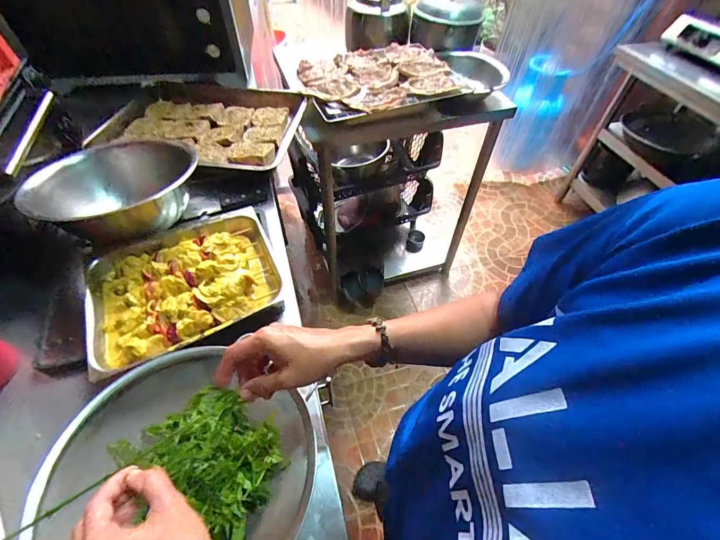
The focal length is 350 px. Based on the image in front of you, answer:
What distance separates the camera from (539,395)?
201 millimetres

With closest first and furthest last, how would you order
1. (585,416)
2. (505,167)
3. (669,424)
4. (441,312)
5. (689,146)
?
(669,424) → (585,416) → (441,312) → (689,146) → (505,167)

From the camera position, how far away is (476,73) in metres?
1.030

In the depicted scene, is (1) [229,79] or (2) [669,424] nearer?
(2) [669,424]

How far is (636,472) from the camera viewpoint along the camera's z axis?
0.152 metres

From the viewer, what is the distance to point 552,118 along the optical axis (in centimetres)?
182.7

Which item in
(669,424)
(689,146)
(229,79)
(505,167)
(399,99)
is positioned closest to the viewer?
(669,424)

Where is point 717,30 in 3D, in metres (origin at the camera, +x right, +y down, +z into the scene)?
(1.257, -0.844, 1.219)

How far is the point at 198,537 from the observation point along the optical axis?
0.850 feet

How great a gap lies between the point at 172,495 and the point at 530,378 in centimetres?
27.9

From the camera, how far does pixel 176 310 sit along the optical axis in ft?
1.624

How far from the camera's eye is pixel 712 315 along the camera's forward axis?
156mm

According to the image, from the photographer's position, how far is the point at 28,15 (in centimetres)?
74.1

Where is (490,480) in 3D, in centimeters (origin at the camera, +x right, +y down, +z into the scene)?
(7.8, 12.5, 20.9)

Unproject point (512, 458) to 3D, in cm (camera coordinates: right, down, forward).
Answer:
(8.7, 10.8, 20.1)

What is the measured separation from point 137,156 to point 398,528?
715 mm

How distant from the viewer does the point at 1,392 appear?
1.532ft

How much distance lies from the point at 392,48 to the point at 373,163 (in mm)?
447

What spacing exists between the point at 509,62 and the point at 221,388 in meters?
2.333

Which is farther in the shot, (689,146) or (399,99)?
(689,146)

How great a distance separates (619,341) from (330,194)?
1.017 metres

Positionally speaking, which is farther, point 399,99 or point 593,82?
point 593,82

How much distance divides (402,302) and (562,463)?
1.381 metres
